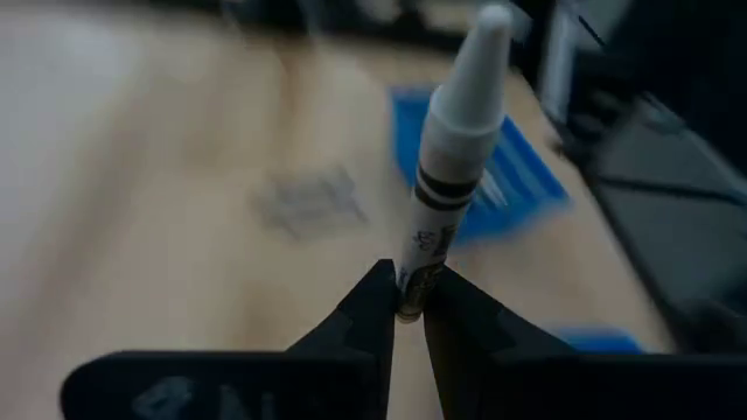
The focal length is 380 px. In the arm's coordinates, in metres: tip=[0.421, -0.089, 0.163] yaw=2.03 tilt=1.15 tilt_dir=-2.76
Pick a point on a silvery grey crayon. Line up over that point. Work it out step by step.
Silvery grey crayon: pixel (449, 152)
Where the gripper would land: below the picture
Offset right in the picture ≈ -0.008 m
Offset up in the picture ≈ -0.018 m (measured in the arm's xy plane; from this camera angle, the point appears above the landing spot)
Picture right, in the arm's axes = (cos(yaw), sin(yaw)) = (cos(2.03), sin(2.03)) = (-0.443, 0.896)
Picture up, in the arm's axes = (-sin(yaw), cos(yaw)) = (-0.896, -0.443)
Move = offset right × picture right + offset up × picture up = -0.008 × (-0.443, 0.896) + (-0.018) × (-0.896, -0.443) = (0.020, 0.001) m
Target = tip + move = (0.421, -0.089) + (0.020, 0.001) = (0.441, -0.088) m
Length of the move = √(0.020² + 0.001²) = 0.02002 m
Already lined up (within 0.02 m)? 0.02002 ≥ 0.02, so no
